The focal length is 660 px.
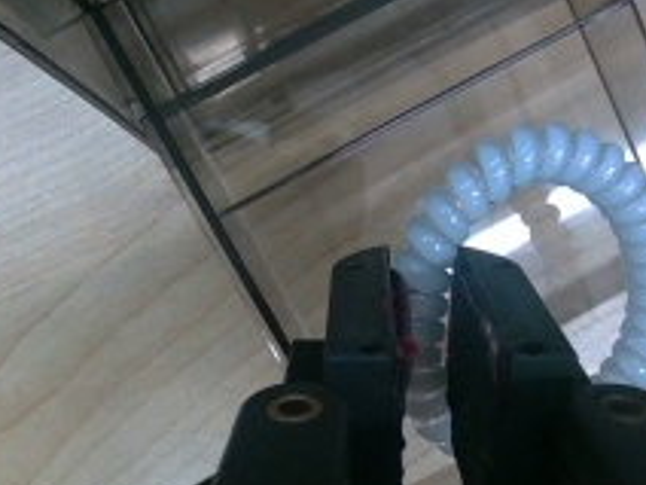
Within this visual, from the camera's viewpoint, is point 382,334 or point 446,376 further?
point 446,376

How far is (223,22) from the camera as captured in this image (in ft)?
0.512

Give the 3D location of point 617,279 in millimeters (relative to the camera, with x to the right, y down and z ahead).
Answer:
(70, 9, 154)

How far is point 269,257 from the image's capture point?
15.4 centimetres

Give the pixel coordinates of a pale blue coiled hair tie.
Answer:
(610,205)

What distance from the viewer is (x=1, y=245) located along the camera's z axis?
15.5 cm

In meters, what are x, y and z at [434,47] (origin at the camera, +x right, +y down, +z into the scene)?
(0.026, -0.045, 0.156)

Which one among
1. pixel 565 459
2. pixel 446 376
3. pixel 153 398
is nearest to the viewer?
pixel 565 459

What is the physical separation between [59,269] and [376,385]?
103mm

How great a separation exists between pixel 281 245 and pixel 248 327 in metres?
0.021

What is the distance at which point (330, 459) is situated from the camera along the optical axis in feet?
0.209

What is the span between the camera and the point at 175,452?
15.3cm

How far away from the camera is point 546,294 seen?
0.154 meters

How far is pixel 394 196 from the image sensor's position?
155 mm

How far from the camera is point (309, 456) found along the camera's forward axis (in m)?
0.064

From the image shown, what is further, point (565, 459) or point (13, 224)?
point (13, 224)

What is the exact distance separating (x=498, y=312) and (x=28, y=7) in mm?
64

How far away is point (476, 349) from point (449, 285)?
0.056ft
